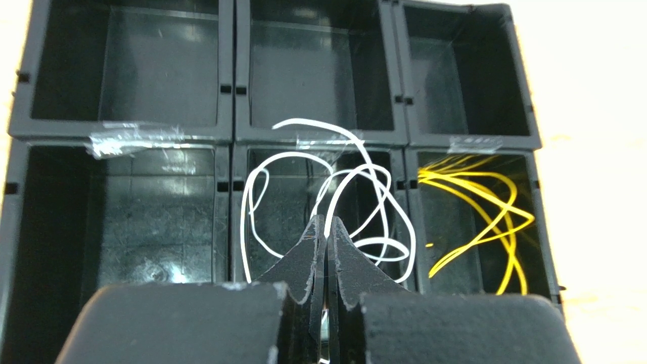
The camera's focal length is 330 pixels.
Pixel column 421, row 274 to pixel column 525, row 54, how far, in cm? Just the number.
33.2

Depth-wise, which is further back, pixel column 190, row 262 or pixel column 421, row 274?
pixel column 190, row 262

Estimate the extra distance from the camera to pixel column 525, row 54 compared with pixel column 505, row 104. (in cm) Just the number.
10.4

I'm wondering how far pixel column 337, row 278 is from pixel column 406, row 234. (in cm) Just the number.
15.4

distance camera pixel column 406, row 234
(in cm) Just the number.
22.6

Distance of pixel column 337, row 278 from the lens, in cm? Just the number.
8.2

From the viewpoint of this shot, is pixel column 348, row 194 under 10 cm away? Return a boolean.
False

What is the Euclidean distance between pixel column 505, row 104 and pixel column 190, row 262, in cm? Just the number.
30.2

